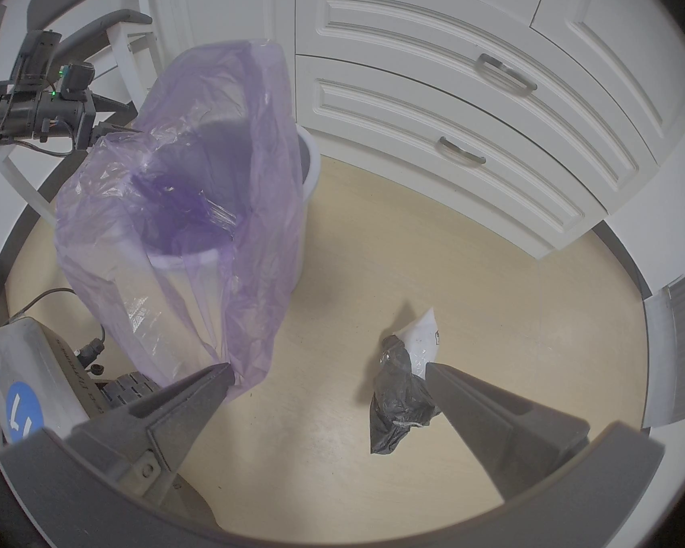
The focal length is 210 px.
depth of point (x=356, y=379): 32.8 centimetres
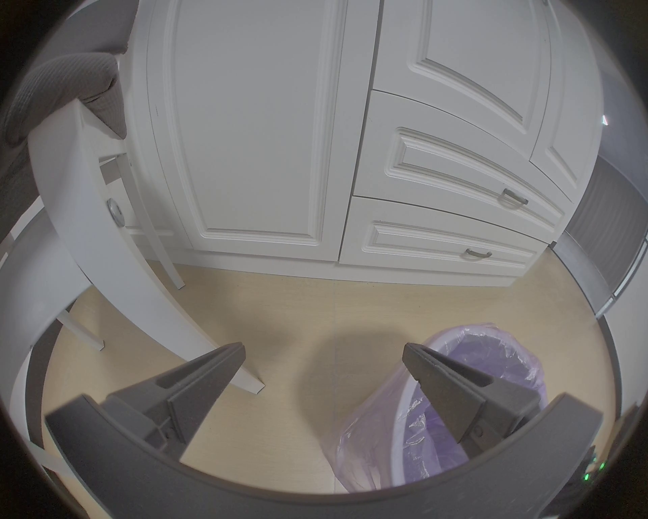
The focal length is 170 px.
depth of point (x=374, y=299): 46.5 centimetres
